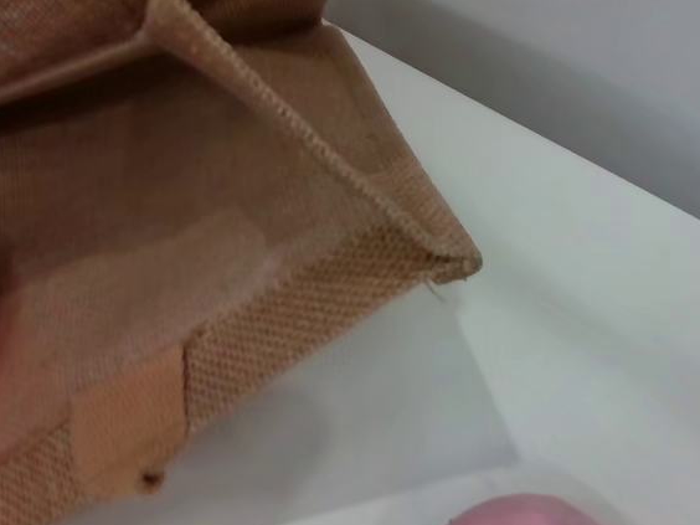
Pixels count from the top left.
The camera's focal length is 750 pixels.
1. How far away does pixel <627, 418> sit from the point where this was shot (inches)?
10.1 in
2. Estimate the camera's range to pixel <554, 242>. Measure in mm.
306 mm
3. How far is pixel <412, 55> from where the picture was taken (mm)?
418 mm
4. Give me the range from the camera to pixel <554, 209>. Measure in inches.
12.5 in
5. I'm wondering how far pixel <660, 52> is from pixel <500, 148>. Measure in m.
0.075 m
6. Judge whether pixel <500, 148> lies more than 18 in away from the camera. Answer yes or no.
No
